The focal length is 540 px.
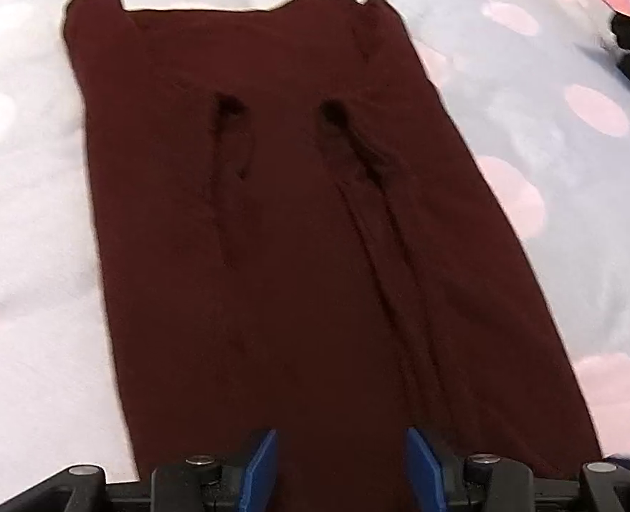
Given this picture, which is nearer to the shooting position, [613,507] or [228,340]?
[613,507]

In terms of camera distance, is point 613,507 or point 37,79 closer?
point 613,507

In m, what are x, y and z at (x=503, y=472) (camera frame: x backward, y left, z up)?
(-0.096, -0.038, -0.043)

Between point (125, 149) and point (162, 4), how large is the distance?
0.22 meters

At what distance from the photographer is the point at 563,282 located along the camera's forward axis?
0.30 metres

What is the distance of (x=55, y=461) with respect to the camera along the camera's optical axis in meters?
0.19

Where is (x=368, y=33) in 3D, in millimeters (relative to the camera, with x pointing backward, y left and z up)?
(-400, -41, 179)

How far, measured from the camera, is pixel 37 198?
0.27 meters

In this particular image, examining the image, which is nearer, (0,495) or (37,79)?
(0,495)

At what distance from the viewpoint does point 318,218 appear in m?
0.28

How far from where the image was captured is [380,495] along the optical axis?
204mm

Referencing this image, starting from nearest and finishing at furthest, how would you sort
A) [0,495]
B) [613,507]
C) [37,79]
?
[613,507], [0,495], [37,79]

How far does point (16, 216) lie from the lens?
26.1cm

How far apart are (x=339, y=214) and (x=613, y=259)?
0.19m

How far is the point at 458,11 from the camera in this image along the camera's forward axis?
0.49 metres

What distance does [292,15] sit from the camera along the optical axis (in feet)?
1.35

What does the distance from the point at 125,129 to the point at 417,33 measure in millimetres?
283

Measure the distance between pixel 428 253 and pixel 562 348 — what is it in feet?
0.29

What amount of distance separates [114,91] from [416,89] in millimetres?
200

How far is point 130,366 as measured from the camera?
0.20 metres

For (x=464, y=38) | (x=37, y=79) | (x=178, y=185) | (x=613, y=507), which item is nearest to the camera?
(x=613, y=507)

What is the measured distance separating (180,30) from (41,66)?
10.9cm

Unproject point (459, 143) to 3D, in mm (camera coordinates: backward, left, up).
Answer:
(-332, -92, 74)
